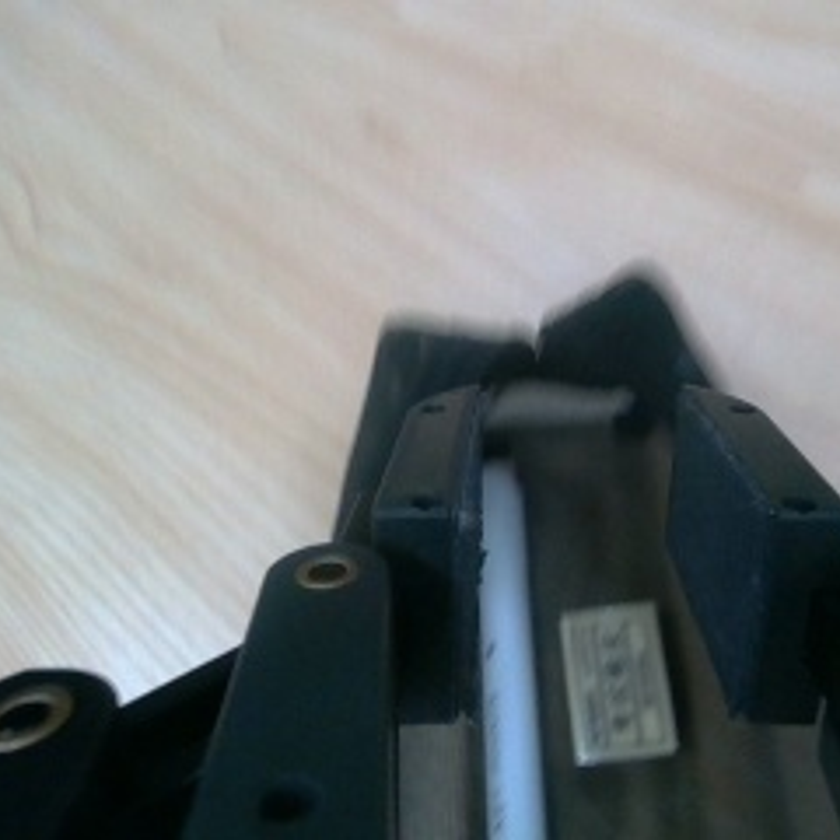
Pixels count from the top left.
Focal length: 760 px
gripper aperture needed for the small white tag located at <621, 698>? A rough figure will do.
0.02 meters

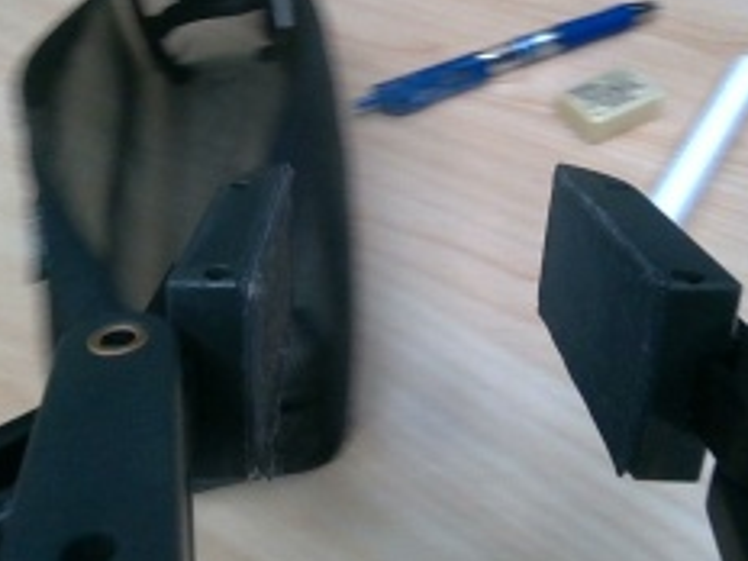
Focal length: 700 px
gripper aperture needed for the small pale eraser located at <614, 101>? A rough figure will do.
0.02 meters

